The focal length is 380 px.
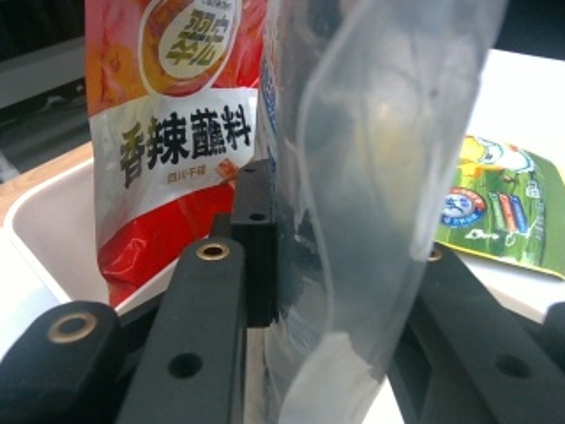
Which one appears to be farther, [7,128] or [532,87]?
[7,128]

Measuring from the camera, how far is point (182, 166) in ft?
0.689

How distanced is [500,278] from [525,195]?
6.9 centimetres

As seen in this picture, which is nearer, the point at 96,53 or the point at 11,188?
the point at 96,53

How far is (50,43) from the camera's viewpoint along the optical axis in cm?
159.6

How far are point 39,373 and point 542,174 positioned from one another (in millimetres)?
344

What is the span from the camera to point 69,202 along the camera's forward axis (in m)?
0.194

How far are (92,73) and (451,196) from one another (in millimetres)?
251

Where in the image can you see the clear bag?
(376, 177)

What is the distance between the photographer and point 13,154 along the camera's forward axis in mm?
1620

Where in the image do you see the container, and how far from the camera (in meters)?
(50, 219), 0.187 meters

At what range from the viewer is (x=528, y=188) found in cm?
28.5

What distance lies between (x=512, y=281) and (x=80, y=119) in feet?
6.651

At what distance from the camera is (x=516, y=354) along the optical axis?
54 millimetres

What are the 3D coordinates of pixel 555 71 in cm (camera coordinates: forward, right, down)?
(49.8, 35.1, -18.1)

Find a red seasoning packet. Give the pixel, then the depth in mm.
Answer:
(172, 133), 198 mm

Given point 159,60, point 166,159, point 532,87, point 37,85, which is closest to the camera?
point 159,60

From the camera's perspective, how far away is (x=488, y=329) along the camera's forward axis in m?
0.058

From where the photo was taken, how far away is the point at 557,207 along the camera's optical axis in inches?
10.76

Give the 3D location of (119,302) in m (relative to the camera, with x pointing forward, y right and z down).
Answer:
(0.171, -0.074, 0.041)
